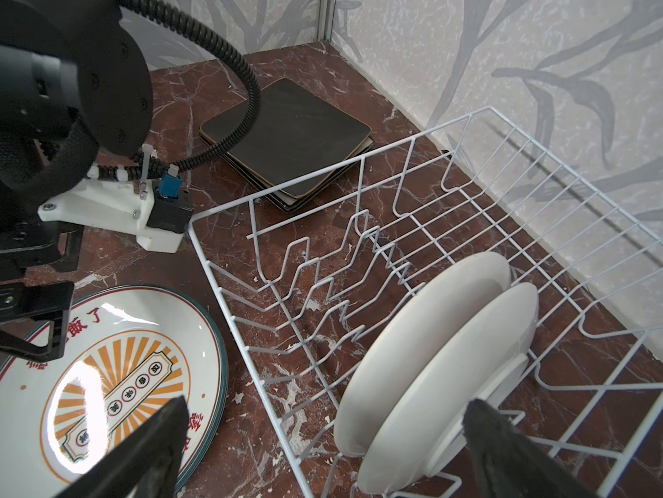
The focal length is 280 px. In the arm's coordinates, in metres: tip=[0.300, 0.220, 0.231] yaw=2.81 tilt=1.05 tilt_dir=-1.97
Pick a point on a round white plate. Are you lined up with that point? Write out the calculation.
Round white plate: at (450, 299)
Spot straight below the gripper: (291, 435)
Error right in the image ≈ 0.087 m
Error up in the image ≈ 0.062 m
Image right, in the arm's axes = (cos(yaw), sin(yaw)) = (cos(2.81), sin(2.81)) = (-0.946, 0.326)
Image up, in the arm's axes = (-sin(yaw), cos(yaw)) = (-0.326, -0.946)
Move = error right × image right + error up × image up = 0.087 × (-0.946, 0.326) + 0.062 × (-0.326, -0.946) = (-0.103, -0.030) m
Goal = tip + move = (0.300, 0.220) + (-0.103, -0.030) = (0.197, 0.190) m
Distance to move = √((-0.103)² + (-0.030)²) = 0.107 m
Lined up (within 0.02 m)? 0.107 ≥ 0.02, so no
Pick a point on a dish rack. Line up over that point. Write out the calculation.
Dish rack: at (320, 289)
Spot straight below the gripper: (291, 435)
Error right in the image ≈ 0.029 m
Error up in the image ≈ 0.150 m
Image right, in the arm's axes = (cos(yaw), sin(yaw)) = (cos(2.81), sin(2.81)) = (-0.946, 0.326)
Image up, in the arm's axes = (-sin(yaw), cos(yaw)) = (-0.326, -0.946)
Move = error right × image right + error up × image up = 0.029 × (-0.946, 0.326) + 0.150 × (-0.326, -0.946) = (-0.076, -0.132) m
Goal = tip + move = (0.300, 0.220) + (-0.076, -0.132) = (0.224, 0.088) m
Distance to move = √((-0.076)² + (-0.132)²) = 0.152 m
Lined up before moving (within 0.02 m)? 0.152 ≥ 0.02, so no
